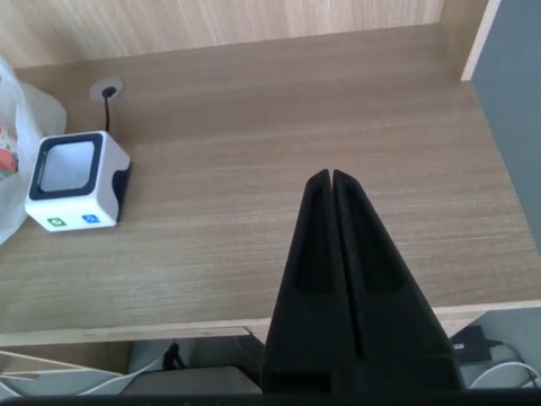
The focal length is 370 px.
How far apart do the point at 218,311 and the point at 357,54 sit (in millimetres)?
447

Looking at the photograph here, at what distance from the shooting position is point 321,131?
0.513 meters

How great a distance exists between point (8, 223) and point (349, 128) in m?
0.462

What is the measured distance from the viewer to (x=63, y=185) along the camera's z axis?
462 mm

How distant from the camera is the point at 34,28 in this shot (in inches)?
24.66

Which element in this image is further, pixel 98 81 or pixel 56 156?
pixel 98 81

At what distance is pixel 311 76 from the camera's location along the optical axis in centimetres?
57.2

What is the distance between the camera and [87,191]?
1.483 feet

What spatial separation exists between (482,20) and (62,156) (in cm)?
57.8

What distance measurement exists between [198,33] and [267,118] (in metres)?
0.213

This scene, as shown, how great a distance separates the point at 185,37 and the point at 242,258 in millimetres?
412

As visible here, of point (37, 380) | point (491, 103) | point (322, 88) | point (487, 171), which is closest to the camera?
point (487, 171)

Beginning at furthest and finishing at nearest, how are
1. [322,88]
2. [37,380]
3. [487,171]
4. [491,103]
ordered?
1. [491,103]
2. [37,380]
3. [322,88]
4. [487,171]

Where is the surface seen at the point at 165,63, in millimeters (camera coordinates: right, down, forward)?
(-178, -237, 636)

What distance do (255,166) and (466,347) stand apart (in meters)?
0.839

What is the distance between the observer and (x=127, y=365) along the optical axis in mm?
1055

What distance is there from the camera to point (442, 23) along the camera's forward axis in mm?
576

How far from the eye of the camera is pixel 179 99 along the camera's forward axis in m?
0.585

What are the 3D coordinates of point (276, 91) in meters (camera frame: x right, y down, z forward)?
(0.010, -0.171, 0.565)

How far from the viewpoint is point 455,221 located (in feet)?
1.368

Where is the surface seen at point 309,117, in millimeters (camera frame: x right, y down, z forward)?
(57, -123, 529)

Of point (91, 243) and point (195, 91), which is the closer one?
point (91, 243)

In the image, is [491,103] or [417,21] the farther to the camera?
[491,103]
